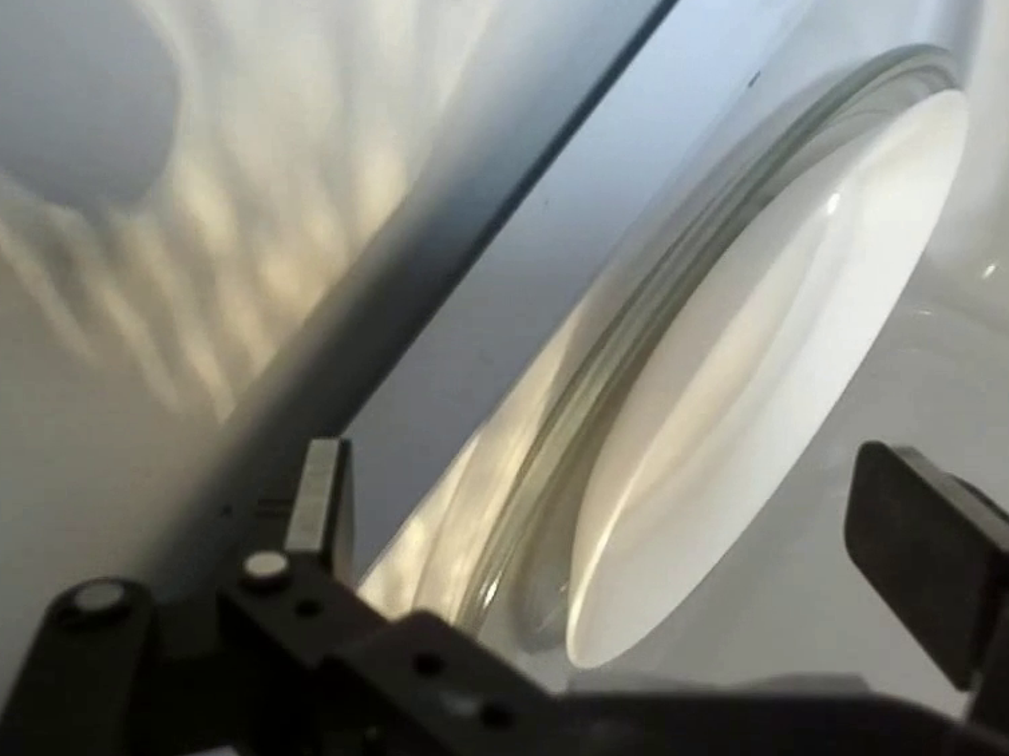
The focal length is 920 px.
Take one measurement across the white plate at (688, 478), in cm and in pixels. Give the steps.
True span ≈ 17.8 cm
Edge pixels: (566, 643), (931, 95)
Apparent span = √((931 − 566)² + (643 − 95)²) = 658 px
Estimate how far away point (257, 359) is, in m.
0.199
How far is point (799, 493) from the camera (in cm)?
42.6
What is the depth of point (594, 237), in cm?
20.8
